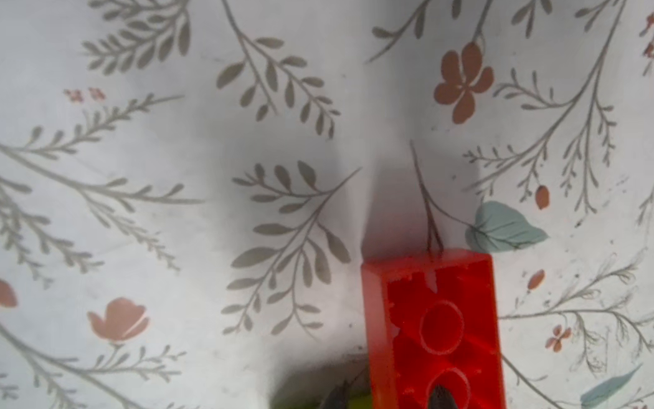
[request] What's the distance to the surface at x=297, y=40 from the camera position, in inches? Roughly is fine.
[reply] 4 in, roughly.
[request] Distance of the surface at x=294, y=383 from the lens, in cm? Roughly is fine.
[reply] The camera is 13 cm from the surface at x=294, y=383.
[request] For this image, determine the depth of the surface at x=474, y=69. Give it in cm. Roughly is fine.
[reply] The camera is 11 cm from the surface at x=474, y=69.
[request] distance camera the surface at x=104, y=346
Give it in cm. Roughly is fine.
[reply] 12 cm.
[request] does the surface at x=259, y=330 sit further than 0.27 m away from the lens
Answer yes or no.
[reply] no
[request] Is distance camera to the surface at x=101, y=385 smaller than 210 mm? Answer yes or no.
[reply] yes
